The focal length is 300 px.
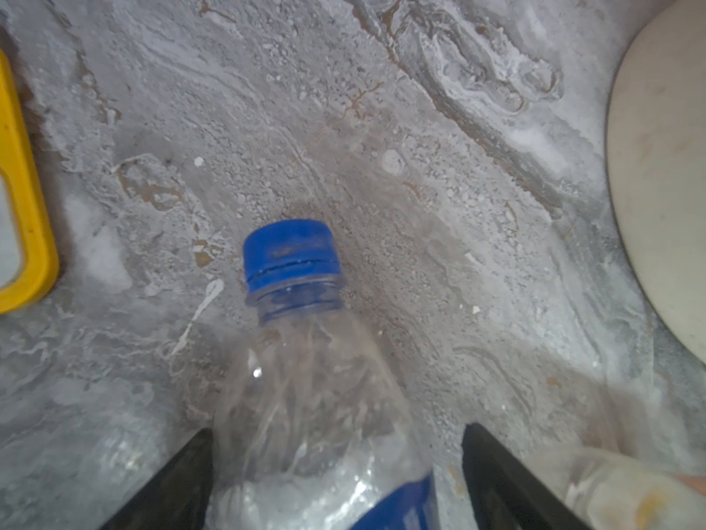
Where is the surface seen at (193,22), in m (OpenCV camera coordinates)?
(-0.061, -0.086, 0.112)

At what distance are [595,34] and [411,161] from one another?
141 millimetres

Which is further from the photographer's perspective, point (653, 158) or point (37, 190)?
point (653, 158)

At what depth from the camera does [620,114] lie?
0.534 ft

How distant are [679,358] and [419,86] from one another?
194 mm

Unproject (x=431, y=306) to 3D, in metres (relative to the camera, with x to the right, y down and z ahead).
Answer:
(0.033, 0.017, 0.128)

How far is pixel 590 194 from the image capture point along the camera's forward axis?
162 millimetres

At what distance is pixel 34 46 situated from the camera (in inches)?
3.78

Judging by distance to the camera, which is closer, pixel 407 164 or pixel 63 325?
pixel 63 325

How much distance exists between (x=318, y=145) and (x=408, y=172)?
0.040 meters

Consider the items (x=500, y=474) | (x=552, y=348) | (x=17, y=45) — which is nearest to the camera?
(x=500, y=474)

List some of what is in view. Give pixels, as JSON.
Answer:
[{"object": "crumpled blue-capped bottle", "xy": [305, 367]}]

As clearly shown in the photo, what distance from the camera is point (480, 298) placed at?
13.5cm

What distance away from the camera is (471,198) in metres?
0.140

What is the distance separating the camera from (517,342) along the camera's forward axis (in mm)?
138

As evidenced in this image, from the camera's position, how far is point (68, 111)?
0.097 meters

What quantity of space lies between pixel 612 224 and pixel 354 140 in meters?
0.144

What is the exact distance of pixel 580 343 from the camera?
0.149 m
